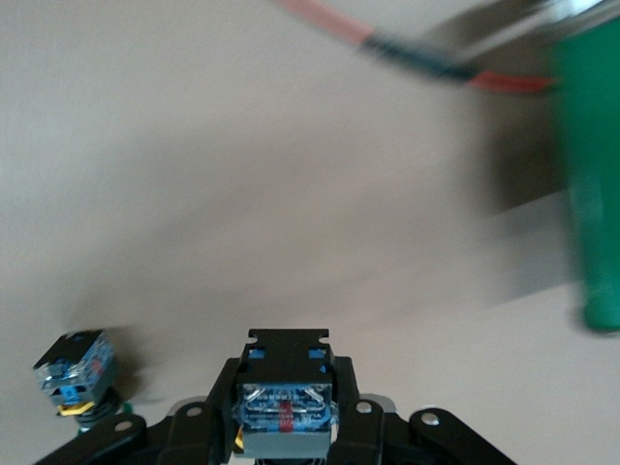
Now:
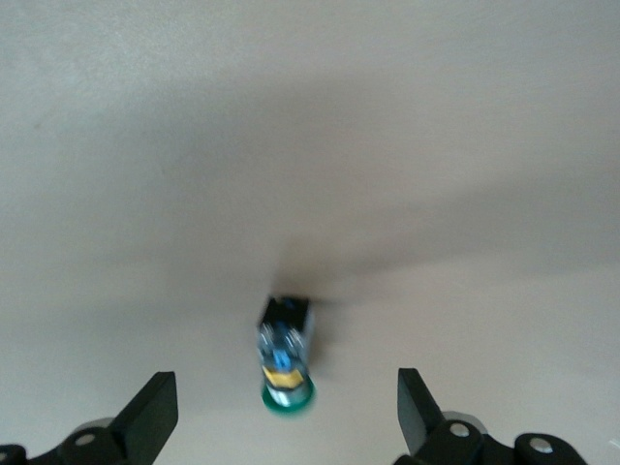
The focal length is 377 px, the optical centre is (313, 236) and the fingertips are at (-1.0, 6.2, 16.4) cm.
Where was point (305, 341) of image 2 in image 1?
[90, 371]
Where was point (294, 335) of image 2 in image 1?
[74, 368]
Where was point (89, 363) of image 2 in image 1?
out of view
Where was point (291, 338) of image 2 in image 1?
[72, 372]
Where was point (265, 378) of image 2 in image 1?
[63, 417]
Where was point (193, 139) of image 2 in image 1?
out of view
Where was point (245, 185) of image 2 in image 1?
out of view
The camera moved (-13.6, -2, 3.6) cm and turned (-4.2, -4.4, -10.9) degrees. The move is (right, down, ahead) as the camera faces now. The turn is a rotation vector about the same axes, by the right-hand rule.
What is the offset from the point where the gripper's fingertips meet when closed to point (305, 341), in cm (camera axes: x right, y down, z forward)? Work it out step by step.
Match in image 1: (90, 371)
Lens distortion: small
With the camera's turn undone = (90, 371) rotated by (4.2, 4.4, 10.9) degrees = (114, 297)
Disparity in x = 114 - 305 = -191 px
Pixels from centre = 114 - 313 = -199 px
Depth = (focal length * move right - pixels from centre * move ahead) / disparity = (377 * (-13.6) - (-199) * 3.6) / (-191) = (-5127.2 - (-716.4)) / (-191) = -4410.8 / (-191) = 23.1 cm
Right of the camera = (x - centre x) * depth / focal length = (305 - 313) * 23.1 / 377 = -0.5 cm
Down from the camera = (y - centre y) * depth / focal length = (341 - 236) * 23.1 / 377 = 6.4 cm
From the fingertips = (right, down, depth) - fingertips = (-0.5, 6.4, 23.1) - (-1.0, 6.2, 16.4) = (0.5, 0.2, 6.7) cm
Between the fingers? no
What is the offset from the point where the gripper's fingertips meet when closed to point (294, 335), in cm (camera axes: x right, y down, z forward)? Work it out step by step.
Match in image 1: (74, 368)
Lens distortion: small
With the camera's turn undone = (74, 368) rotated by (4.2, 4.4, 10.9) degrees = (100, 291)
Disparity in x = 100 - 294 = -194 px
Pixels from centre = 100 - 313 = -213 px
Depth = (focal length * move right - pixels from centre * move ahead) / disparity = (377 * (-13.6) - (-213) * 3.6) / (-194) = (-5127.2 - (-766.8)) / (-194) = -4360.4 / (-194) = 22.5 cm
Right of the camera = (x - centre x) * depth / focal length = (294 - 313) * 22.5 / 377 = -1.1 cm
Down from the camera = (y - centre y) * depth / focal length = (335 - 236) * 22.5 / 377 = 5.9 cm
From the fingertips = (right, down, depth) - fingertips = (-1.1, 5.9, 22.5) - (-1.0, 6.2, 16.4) = (-0.1, -0.3, 6.1) cm
Between the fingers? no
